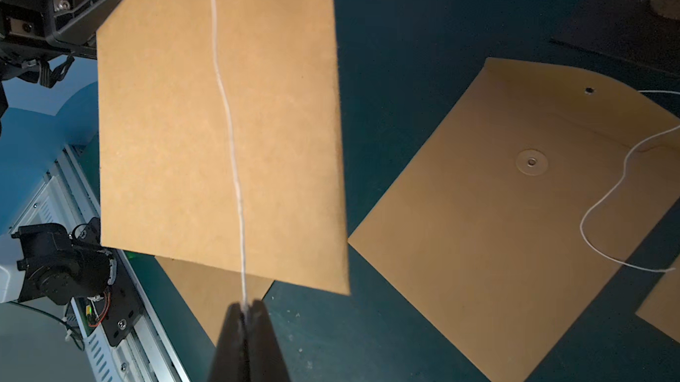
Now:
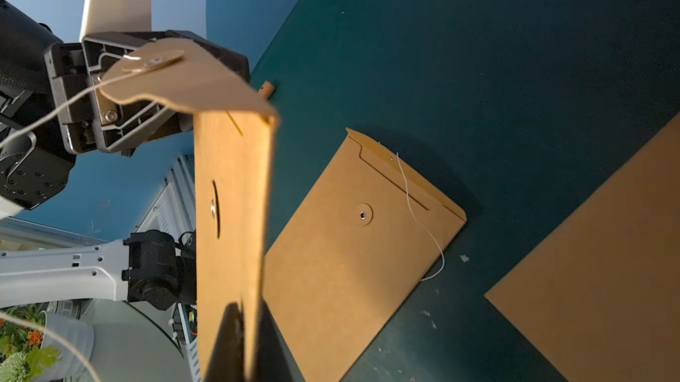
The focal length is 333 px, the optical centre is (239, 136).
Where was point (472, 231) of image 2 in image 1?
hidden
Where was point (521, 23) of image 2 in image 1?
[372, 44]
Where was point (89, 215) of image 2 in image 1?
out of view
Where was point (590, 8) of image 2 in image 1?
[412, 38]
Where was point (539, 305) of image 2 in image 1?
[380, 249]
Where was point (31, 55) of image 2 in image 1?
moved
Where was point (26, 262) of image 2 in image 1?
out of view
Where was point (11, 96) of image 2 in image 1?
moved
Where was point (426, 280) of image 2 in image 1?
hidden
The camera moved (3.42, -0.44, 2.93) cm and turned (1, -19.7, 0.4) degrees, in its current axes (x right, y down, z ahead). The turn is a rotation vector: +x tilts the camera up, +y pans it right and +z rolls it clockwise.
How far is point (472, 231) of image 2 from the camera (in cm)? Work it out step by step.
Match in image 1: hidden, so can't triangulate
Estimated depth ≈ 30.7 cm
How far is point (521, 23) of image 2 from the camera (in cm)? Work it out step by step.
Match in image 1: (372, 44)
Lens distortion: small, but non-square pixels can throw off triangulation
Estimated depth ≈ 34.2 cm
